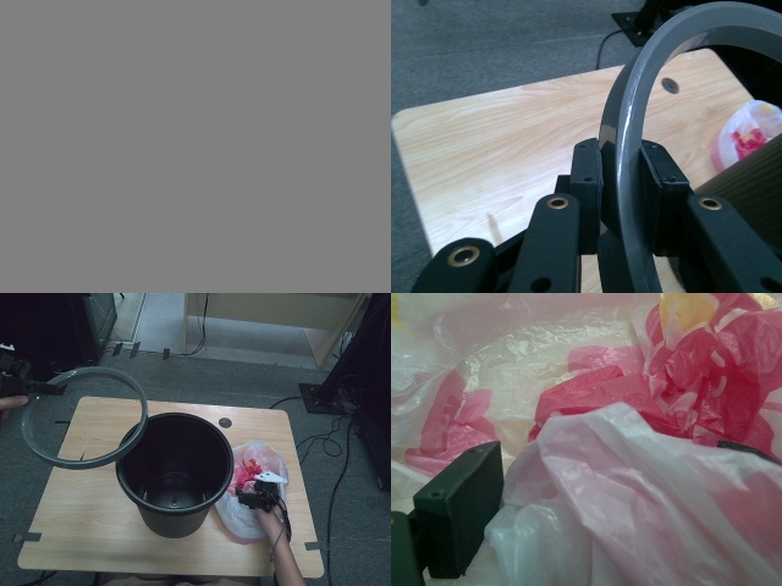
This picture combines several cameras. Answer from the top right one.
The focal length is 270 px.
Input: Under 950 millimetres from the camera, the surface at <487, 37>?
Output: no
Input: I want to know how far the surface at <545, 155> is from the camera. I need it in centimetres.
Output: I'd say 43.9 centimetres.
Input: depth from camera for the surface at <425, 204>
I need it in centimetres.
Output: Close to 35.2 centimetres.
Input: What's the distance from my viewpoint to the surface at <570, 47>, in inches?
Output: It's 58.5 inches away.
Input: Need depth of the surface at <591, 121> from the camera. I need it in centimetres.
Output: About 50.3 centimetres.
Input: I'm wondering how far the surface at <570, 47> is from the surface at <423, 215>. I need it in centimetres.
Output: Straight line: 131.7 centimetres.
